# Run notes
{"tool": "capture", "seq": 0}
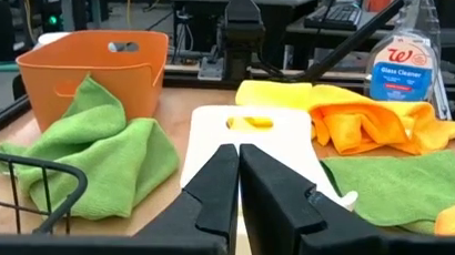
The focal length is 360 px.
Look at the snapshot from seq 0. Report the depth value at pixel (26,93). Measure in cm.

69.3 centimeters.

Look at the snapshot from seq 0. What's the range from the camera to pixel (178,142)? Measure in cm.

54.7 centimeters.

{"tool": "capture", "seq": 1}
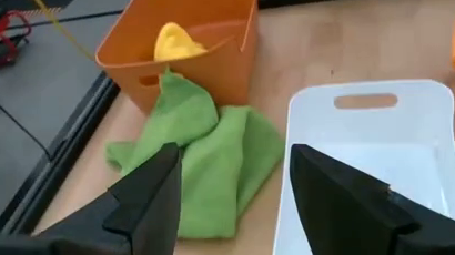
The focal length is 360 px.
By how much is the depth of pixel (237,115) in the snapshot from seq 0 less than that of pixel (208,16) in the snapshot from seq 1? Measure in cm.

18.8 centimeters.

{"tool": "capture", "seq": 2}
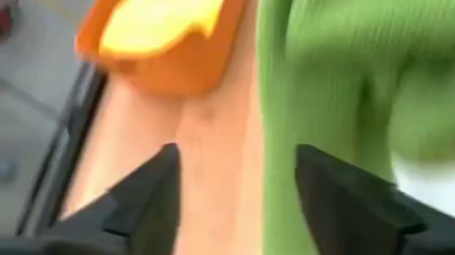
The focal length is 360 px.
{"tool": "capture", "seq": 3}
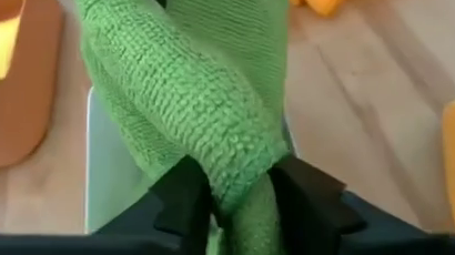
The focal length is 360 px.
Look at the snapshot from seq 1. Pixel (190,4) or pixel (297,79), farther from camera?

Pixel (190,4).

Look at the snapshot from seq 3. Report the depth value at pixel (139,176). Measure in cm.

22.2 centimeters.

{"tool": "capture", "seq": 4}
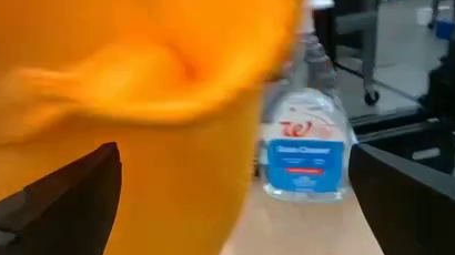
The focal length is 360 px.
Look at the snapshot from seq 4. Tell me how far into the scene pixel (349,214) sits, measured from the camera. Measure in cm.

46.7 centimeters.

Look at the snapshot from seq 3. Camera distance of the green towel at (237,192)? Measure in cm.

8.6 centimeters.

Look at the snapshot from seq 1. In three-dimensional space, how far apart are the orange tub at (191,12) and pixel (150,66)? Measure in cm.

26.7 centimeters.

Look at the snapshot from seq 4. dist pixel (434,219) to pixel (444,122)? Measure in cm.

64.9 centimeters.

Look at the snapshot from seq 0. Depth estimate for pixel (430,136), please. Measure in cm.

58.3 centimeters.

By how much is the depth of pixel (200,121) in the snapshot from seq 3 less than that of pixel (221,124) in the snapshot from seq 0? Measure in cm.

36.9 centimeters.

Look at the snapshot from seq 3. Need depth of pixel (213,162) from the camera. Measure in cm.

8.7 centimeters.

